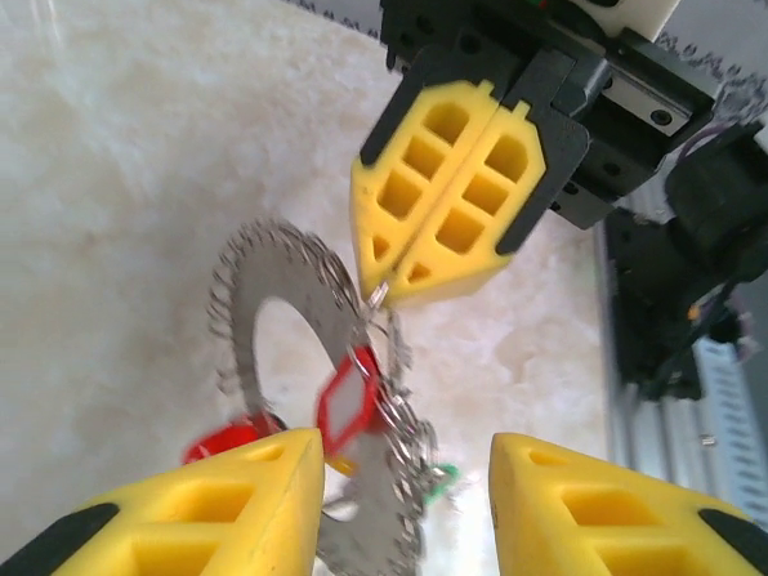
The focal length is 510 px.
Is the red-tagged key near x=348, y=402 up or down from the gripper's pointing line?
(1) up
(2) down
2
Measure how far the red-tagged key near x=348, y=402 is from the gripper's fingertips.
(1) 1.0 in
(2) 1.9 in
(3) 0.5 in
2
